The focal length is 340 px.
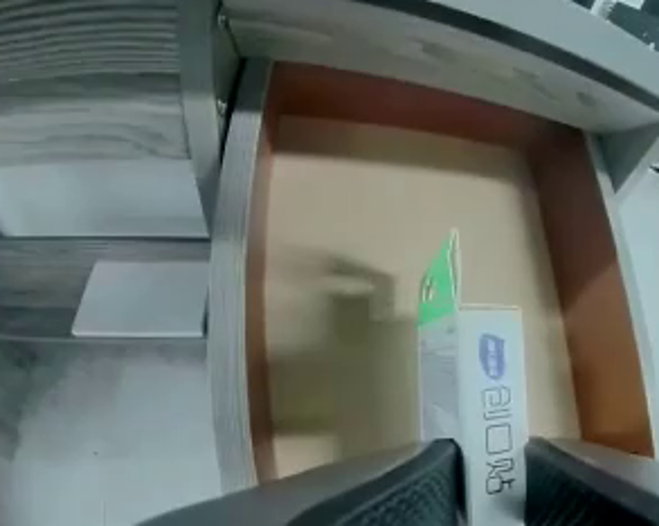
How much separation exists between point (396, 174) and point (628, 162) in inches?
5.87

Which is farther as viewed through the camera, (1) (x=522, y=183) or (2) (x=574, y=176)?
(1) (x=522, y=183)

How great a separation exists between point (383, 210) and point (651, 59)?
15.3cm

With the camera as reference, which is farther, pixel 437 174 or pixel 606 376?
pixel 437 174

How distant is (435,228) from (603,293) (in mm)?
111

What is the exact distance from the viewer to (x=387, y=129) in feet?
0.720

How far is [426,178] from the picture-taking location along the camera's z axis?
20.9 centimetres

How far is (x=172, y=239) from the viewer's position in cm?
54.2

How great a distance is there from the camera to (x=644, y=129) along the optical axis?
13.5 cm

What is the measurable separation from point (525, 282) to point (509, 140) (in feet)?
0.357

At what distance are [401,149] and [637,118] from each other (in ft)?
0.485

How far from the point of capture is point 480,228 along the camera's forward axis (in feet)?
0.654

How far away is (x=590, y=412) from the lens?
0.505 feet

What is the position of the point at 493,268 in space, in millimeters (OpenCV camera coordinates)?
(98, 3, 191)

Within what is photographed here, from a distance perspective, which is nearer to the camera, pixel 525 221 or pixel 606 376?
pixel 606 376

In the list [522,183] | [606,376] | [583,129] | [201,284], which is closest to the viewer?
[606,376]

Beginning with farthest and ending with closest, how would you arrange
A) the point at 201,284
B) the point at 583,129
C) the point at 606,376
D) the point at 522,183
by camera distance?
the point at 201,284
the point at 522,183
the point at 583,129
the point at 606,376

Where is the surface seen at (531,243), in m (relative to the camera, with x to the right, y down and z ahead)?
(0.131, -0.014, 0.197)

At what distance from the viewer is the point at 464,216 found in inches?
7.91

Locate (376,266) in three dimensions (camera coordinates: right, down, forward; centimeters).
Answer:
(2.5, 0.2, 18.9)

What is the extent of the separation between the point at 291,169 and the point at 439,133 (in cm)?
10.2

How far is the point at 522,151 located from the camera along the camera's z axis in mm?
221

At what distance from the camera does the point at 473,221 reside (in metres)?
0.201
